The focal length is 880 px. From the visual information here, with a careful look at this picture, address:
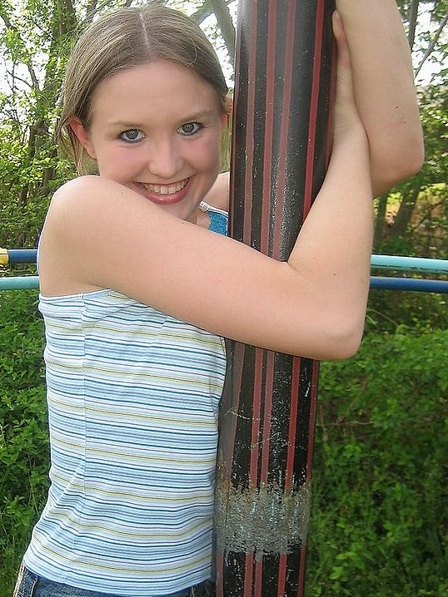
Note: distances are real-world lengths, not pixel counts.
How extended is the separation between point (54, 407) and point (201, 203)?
1.71ft

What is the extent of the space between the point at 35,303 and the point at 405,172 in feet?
13.4

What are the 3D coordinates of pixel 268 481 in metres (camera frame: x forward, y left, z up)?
(1.30, -0.07, -0.27)

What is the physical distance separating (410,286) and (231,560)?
1.78 m

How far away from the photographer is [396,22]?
4.47 ft

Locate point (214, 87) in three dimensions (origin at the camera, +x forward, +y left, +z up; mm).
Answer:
(1551, 17, 368)

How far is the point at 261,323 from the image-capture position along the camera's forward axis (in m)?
1.26

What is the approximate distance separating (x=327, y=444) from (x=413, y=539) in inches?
21.8

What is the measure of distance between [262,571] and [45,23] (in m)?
6.45

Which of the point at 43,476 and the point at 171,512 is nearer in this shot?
the point at 171,512

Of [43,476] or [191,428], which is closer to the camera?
[191,428]

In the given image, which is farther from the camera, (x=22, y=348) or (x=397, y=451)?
(x=22, y=348)

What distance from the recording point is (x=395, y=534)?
12.0 feet

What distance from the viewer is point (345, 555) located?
3.67m

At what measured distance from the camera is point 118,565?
1.39 meters

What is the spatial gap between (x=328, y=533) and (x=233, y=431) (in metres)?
2.70

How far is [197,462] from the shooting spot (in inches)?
55.3

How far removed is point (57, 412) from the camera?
149cm

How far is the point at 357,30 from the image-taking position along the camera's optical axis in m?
1.31

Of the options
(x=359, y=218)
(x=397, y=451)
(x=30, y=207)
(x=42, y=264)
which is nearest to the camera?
(x=359, y=218)

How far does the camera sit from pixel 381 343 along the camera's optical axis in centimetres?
424

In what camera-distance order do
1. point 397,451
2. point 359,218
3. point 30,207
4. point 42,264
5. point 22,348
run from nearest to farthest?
point 359,218
point 42,264
point 397,451
point 22,348
point 30,207

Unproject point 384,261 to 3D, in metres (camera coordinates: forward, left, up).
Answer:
(2.72, -0.49, 0.11)
